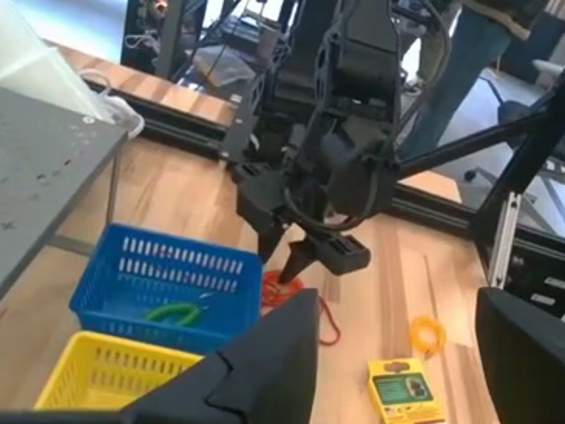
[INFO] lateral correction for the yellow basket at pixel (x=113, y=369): left: 0.21 meters
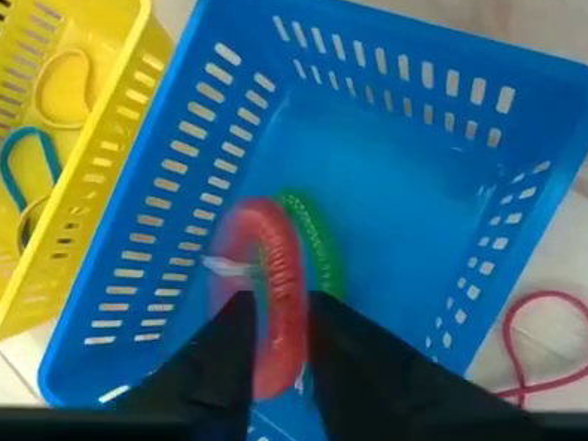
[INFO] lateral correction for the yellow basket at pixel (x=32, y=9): left: 0.11 meters
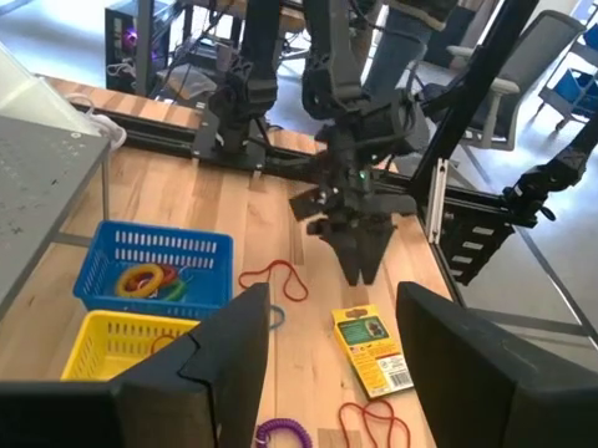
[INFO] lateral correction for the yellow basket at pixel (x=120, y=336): left: 0.19 meters
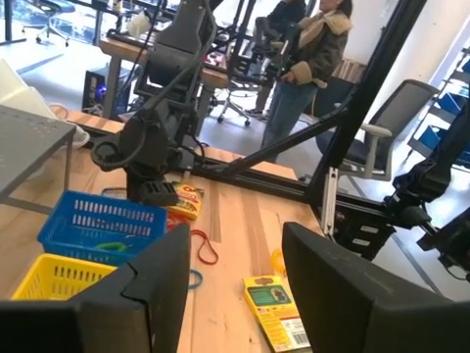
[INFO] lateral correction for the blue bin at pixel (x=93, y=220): left: 0.19 meters
